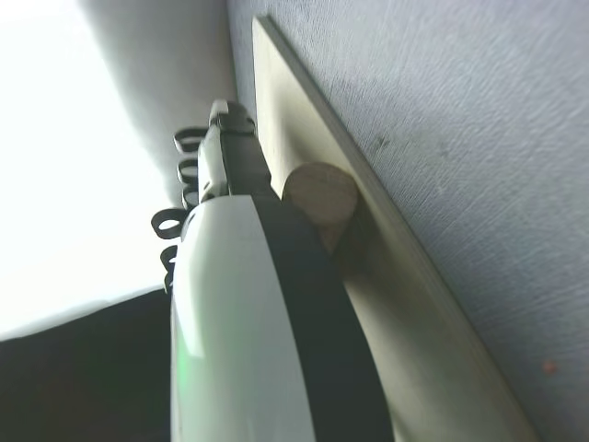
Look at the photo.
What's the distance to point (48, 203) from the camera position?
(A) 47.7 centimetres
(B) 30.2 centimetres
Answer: B
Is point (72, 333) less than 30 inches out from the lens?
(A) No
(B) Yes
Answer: B
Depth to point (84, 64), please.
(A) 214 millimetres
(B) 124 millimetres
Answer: A
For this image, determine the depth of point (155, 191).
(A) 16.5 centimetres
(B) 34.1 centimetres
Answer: B
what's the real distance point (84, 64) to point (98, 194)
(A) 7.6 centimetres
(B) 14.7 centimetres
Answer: B
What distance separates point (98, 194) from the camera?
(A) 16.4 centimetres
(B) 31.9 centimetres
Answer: B
